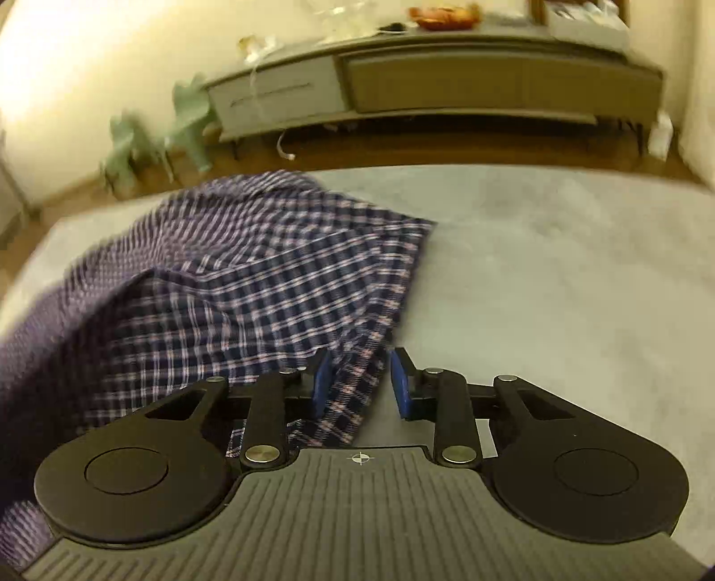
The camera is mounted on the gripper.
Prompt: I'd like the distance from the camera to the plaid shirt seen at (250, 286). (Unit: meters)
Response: ~0.192 meters

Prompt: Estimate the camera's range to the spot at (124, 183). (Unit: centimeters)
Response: ~172.1 centimeters

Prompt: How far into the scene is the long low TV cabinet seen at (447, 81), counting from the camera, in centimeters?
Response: ~92.0 centimeters

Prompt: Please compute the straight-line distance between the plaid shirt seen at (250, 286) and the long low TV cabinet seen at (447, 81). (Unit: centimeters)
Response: ~105.8 centimeters

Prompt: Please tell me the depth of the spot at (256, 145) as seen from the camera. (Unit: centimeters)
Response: ~151.1 centimeters

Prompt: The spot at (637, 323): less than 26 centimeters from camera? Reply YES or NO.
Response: YES

